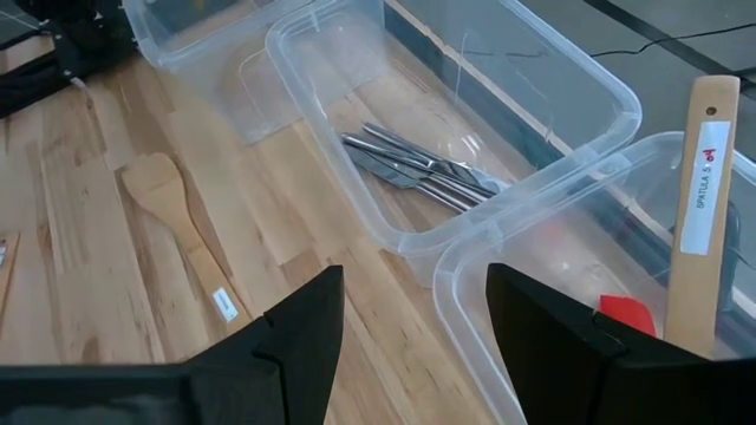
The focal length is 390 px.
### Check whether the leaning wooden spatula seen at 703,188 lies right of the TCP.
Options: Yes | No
Yes

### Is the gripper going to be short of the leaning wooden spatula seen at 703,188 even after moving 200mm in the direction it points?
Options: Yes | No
No

